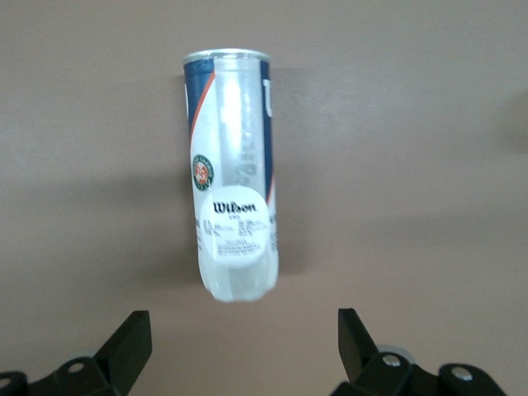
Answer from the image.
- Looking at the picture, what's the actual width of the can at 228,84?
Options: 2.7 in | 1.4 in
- 2.7 in
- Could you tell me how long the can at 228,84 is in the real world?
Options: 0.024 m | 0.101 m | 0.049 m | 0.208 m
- 0.208 m
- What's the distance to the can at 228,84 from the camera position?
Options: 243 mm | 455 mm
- 243 mm
